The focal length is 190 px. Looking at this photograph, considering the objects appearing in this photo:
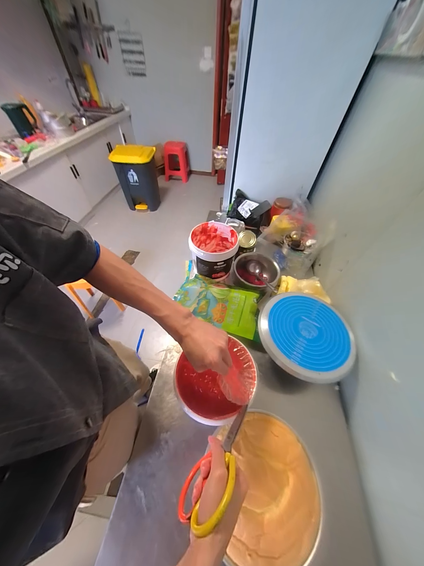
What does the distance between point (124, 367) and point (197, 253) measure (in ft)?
1.482

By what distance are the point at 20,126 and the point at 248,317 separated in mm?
2769

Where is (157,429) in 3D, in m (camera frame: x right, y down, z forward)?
(-0.156, 0.419, 0.538)

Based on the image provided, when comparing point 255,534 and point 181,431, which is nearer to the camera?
point 255,534

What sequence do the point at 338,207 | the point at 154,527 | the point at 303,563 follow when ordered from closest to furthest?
1. the point at 303,563
2. the point at 154,527
3. the point at 338,207

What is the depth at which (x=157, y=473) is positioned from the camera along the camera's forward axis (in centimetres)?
48.4

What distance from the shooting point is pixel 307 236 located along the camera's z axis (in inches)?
39.59

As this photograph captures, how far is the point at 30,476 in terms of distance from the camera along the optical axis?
18.8cm

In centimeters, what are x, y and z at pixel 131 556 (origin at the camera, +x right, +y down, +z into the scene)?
(-17.8, 60.7, 41.6)

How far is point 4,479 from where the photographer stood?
17.2cm

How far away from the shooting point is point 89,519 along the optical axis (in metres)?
0.902

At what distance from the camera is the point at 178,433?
1.754 feet

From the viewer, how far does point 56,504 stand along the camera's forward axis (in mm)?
264

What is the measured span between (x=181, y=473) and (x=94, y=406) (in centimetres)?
37.3

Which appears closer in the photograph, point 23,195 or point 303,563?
point 23,195

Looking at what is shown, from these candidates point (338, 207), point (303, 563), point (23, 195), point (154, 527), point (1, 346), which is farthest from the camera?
point (338, 207)

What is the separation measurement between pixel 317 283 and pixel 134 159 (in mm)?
2206

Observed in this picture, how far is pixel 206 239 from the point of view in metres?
0.895

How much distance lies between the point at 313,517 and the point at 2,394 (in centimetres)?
59.5

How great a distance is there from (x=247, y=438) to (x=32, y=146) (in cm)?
269.5

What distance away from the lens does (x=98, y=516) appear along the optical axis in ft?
3.078

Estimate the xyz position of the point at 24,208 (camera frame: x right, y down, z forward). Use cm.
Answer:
(-23.6, -9.3, 23.6)

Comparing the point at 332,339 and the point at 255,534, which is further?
the point at 332,339
